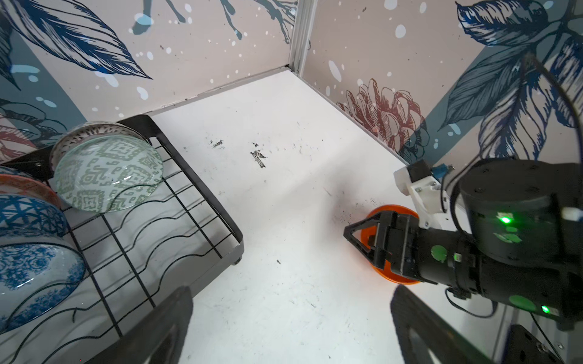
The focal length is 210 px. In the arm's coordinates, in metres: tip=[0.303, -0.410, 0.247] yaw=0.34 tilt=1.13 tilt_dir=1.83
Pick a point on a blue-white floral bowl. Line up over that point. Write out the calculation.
Blue-white floral bowl: at (49, 264)
Where the gripper would land: (258, 329)
Offset right in the picture ≈ -0.255 m
Offset up in the picture ≈ 0.058 m
Picture right, in the arm's axes = (cos(yaw), sin(yaw)) = (cos(0.34), sin(0.34)) = (0.943, 0.333)
Picture up, in the arm's axes = (-sin(yaw), cos(yaw)) = (-0.333, 0.943)
Move = offset right * picture right + offset up * picture up = -0.255 * (0.943, 0.333) + 0.058 * (-0.333, 0.943) = (-0.260, -0.030) m
Target = tip + move = (0.303, -0.410) + (-0.260, -0.030) = (0.043, -0.440) m
Length of the move = sqrt((-0.260)^2 + (-0.030)^2) = 0.262 m
Lined up before the move (within 0.02 m)? 0.262 >= 0.02, so no
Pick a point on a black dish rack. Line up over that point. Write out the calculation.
Black dish rack: at (211, 240)
Where the gripper would land: (258, 329)
Offset right in the picture ≈ -0.084 m
Offset up in the picture ≈ 0.109 m
Picture right, in the arm's axes = (cos(yaw), sin(yaw)) = (cos(0.34), sin(0.34)) = (0.943, 0.333)
Picture up, in the arm's axes = (-sin(yaw), cos(yaw)) = (-0.333, 0.943)
Move = offset right * picture right + offset up * picture up = -0.084 * (0.943, 0.333) + 0.109 * (-0.333, 0.943) = (-0.116, 0.075) m
Target = tip + move = (0.303, -0.410) + (-0.116, 0.075) = (0.187, -0.335) m
Length of the move = sqrt((-0.116)^2 + 0.075^2) = 0.138 m
Lined up before the move (within 0.02 m)? 0.138 >= 0.02, so no
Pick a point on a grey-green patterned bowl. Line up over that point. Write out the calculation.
Grey-green patterned bowl: at (112, 163)
Where the gripper would land: (258, 329)
Offset right in the picture ≈ -0.246 m
Offset up in the picture ≈ 0.197 m
Picture right, in the arm's axes = (cos(yaw), sin(yaw)) = (cos(0.34), sin(0.34)) = (0.943, 0.333)
Picture up, in the arm's axes = (-sin(yaw), cos(yaw)) = (-0.333, 0.943)
Move = offset right * picture right + offset up * picture up = -0.246 * (0.943, 0.333) + 0.197 * (-0.333, 0.943) = (-0.298, 0.104) m
Target = tip + move = (0.303, -0.410) + (-0.298, 0.104) = (0.005, -0.306) m
Length of the move = sqrt((-0.298)^2 + 0.104^2) = 0.316 m
Lined up before the move (within 0.02 m)? 0.316 >= 0.02, so no
